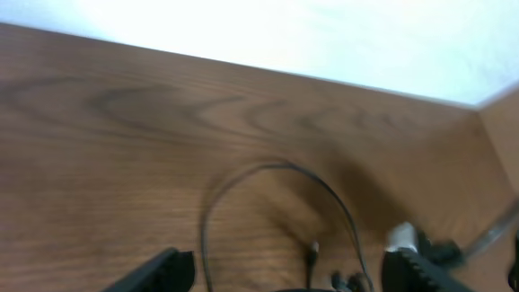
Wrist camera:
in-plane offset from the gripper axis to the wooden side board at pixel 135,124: Left: 19.7 centimeters and down: 4.8 centimeters.
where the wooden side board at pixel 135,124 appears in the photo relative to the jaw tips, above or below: Above.
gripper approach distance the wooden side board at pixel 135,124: 28.3 centimeters.
